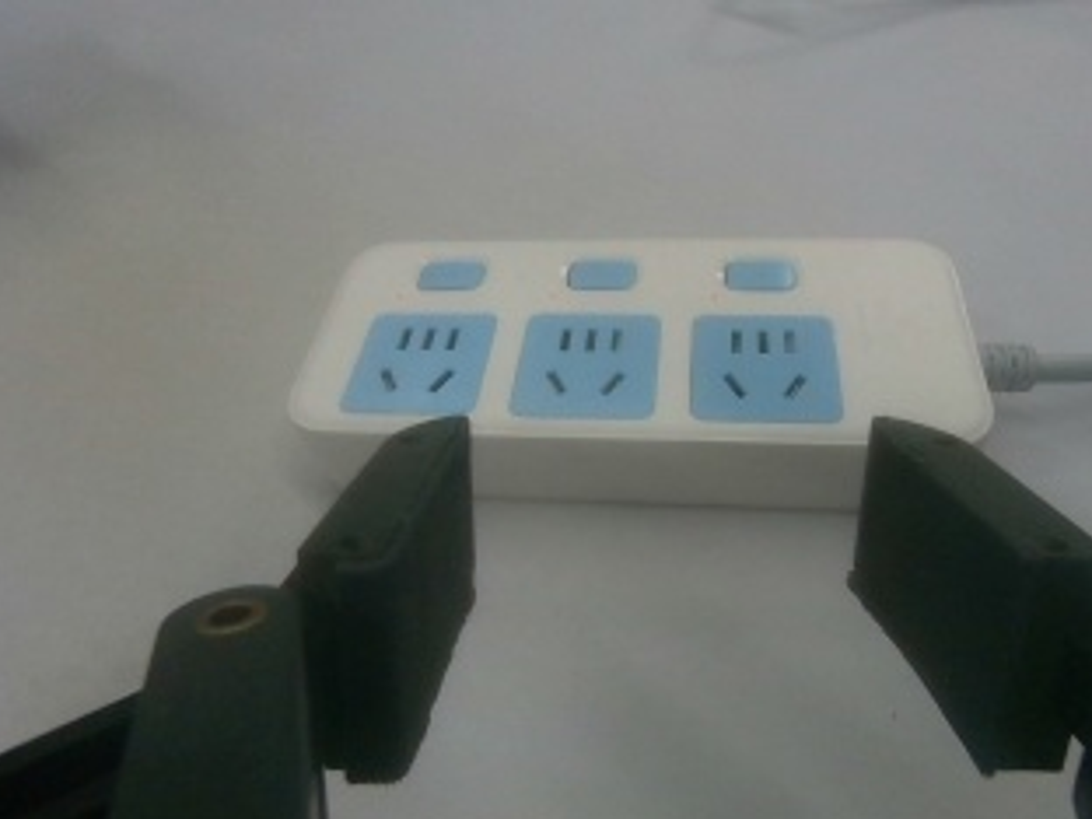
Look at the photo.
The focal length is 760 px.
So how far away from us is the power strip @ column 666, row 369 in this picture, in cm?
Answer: Approximately 18.3 cm
